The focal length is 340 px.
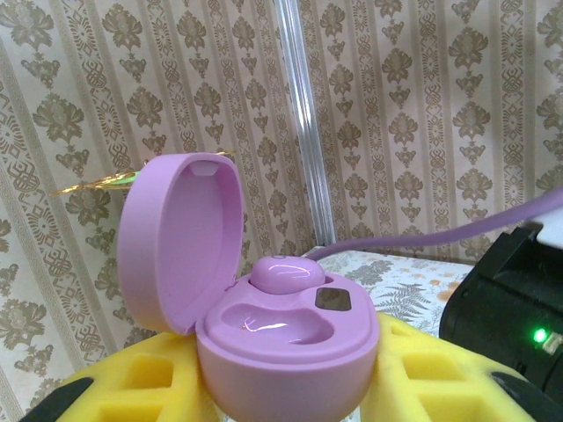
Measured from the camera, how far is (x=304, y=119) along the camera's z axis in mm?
913

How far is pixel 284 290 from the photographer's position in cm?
8.7

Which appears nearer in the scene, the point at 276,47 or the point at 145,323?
the point at 145,323

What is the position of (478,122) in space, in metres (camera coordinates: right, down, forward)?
(0.383, -0.176, 0.672)

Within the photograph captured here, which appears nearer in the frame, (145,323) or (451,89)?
(145,323)

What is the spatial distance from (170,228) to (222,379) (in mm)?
33

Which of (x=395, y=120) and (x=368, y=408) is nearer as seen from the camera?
(x=368, y=408)

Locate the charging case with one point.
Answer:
(281, 352)

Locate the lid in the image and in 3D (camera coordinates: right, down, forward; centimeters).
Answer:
(180, 237), at (-2.4, 0.6, 7.9)

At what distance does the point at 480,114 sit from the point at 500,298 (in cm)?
63.8

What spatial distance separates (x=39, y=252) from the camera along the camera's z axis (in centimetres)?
50.4

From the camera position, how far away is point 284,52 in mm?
876

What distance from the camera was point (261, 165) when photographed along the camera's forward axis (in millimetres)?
833

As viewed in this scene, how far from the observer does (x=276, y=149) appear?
870 mm

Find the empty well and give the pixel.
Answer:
[264, 327]

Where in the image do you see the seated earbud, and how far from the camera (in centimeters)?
(286, 274), 8.9 centimeters

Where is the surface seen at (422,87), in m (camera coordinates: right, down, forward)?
(0.292, -0.263, 0.720)

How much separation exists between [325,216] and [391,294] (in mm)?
363

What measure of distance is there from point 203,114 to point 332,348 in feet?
2.325

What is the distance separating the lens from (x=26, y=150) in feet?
1.606

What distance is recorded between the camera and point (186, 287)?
0.253ft
